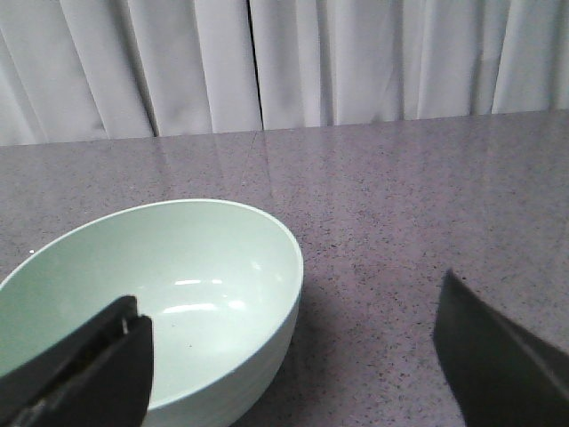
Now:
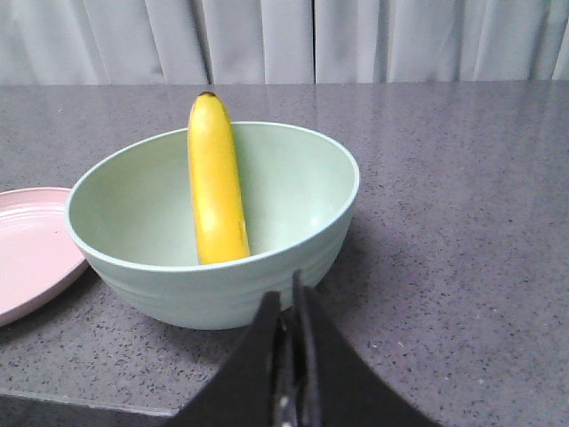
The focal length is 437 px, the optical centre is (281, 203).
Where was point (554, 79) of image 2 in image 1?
[494, 113]
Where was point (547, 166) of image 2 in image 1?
[494, 211]
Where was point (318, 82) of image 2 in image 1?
[267, 128]
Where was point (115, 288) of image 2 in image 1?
out of view
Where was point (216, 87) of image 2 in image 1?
[162, 140]
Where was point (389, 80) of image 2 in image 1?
[337, 123]
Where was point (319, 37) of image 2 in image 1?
[263, 85]
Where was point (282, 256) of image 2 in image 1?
[218, 386]
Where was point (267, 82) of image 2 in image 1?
[214, 131]
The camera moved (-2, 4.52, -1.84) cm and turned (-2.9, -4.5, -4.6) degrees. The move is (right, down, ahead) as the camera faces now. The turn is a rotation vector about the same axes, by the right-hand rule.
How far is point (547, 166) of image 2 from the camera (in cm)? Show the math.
Match in image 1: (494, 211)
Lens distortion: small
With the camera's turn undone = (494, 211) rotated by (2.9, 4.5, 4.6) degrees = (538, 208)
Shift in y = 208 - 166 = 42 px
Pixels from centre = 208 - 203 = 5 px
Depth = (focal length · move down - pixels from centre · move ahead) / shift = (437 · 4.52 - 5 · (-1.84)) / 42 = (1975.24 - (-9.2)) / 42 = 1984.44 / 42 = 47.2 cm
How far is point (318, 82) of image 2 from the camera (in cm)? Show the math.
Match in image 1: (267, 128)
Lens distortion: small
With the camera's turn undone = (267, 128) rotated by (2.9, 4.5, 4.6) degrees = (308, 105)
Shift in y = 105 - 82 = 23 px
Pixels from centre = 105 - 203 = -98 px
Depth = (focal length · move down - pixels from centre · move ahead) / shift = (437 · 4.52 - (-98) · (-1.84)) / 23 = (1975.24 - 180.32) / 23 = 1794.92 / 23 = 78.0 cm
